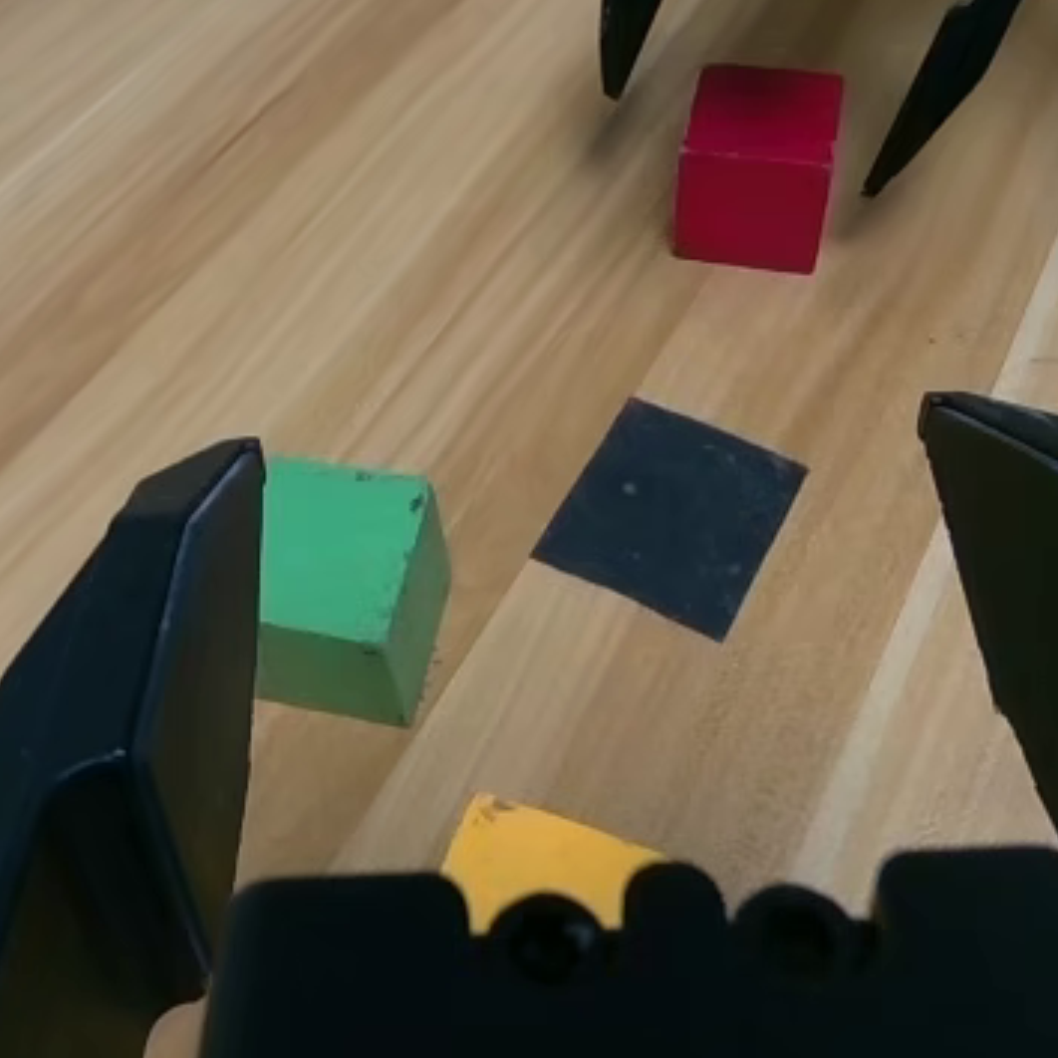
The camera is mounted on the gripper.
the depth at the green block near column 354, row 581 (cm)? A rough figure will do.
Around 24 cm
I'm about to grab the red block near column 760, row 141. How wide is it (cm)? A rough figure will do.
Around 4 cm
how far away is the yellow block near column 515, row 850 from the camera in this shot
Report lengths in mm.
Around 206 mm
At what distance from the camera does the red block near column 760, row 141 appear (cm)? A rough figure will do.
Around 31 cm
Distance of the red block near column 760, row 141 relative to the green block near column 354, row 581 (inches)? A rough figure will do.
Around 6 in
